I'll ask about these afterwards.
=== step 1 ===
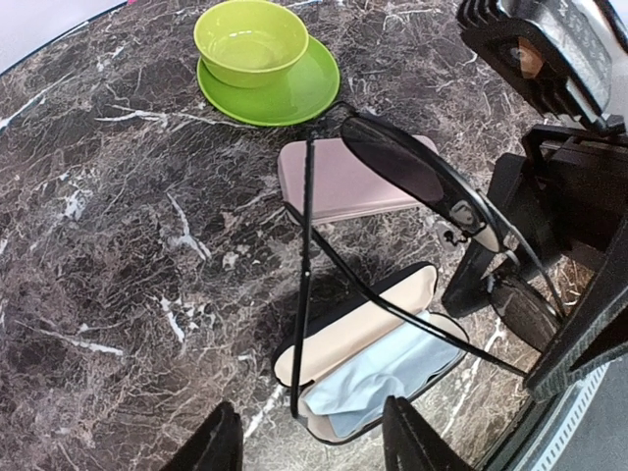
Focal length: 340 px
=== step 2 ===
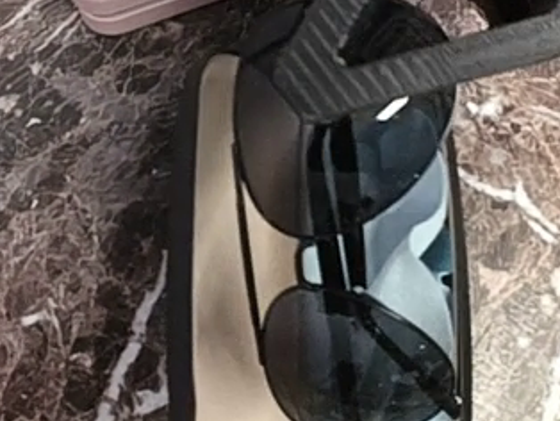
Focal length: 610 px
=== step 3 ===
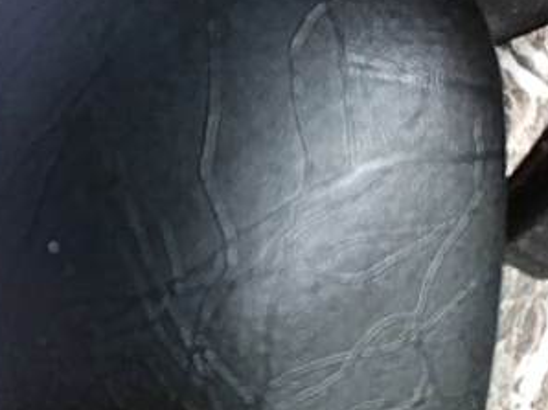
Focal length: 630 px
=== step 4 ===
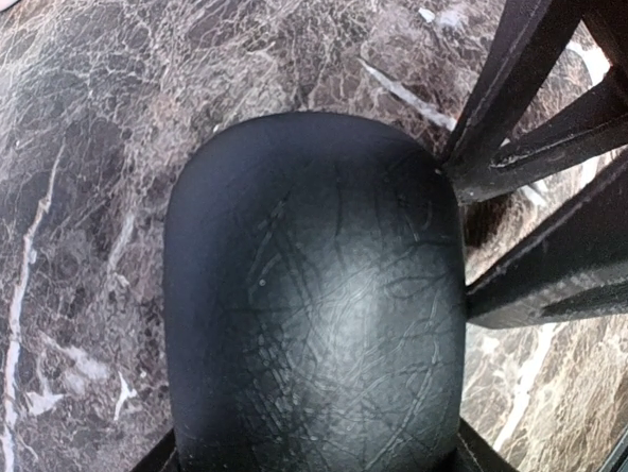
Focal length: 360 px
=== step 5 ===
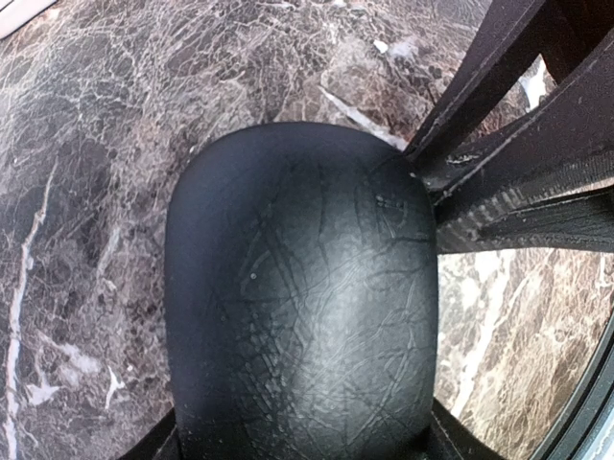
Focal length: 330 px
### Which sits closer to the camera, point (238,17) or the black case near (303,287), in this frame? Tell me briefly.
The black case near (303,287) is closer.

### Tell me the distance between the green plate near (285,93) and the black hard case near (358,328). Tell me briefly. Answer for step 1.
About 24.0 cm.

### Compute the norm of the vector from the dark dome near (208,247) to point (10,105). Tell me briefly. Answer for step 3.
Looks like 2.0 cm.

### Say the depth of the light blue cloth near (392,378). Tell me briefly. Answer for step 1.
The camera is 25.2 cm from the light blue cloth near (392,378).

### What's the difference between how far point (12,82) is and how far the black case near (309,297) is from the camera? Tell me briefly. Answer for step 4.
Just about 3.4 cm.

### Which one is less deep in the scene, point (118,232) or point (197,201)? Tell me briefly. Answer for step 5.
The closer one is point (197,201).

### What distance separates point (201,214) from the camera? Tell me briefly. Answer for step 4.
It's roughly 6.1 cm from the lens.

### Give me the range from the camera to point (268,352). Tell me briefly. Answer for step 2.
16.9 cm from the camera.

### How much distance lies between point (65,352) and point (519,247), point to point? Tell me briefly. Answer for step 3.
Best guess: 5.3 cm.

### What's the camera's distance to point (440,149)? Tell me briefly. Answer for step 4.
Roughly 10.0 cm.

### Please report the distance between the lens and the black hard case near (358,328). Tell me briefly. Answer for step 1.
Estimated at 26.6 cm.

